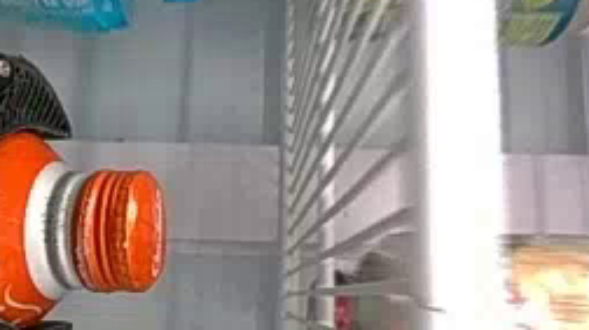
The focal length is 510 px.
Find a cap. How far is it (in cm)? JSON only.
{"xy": [120, 232], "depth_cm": 14.8}
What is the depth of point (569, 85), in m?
0.467
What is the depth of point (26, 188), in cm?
14.9
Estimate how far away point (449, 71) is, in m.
0.096
